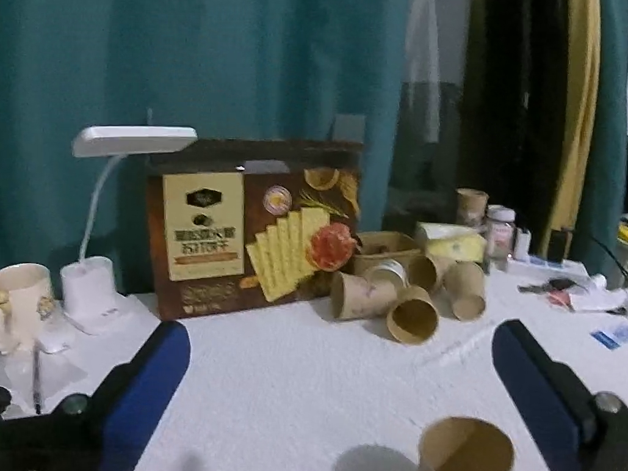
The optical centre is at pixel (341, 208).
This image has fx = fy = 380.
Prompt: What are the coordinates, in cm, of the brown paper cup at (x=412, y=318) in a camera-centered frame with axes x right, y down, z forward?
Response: (10.8, 14.6, 52.1)

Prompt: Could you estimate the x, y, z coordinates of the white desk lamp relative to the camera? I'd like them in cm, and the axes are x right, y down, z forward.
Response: (-35.1, 12.7, 44.7)

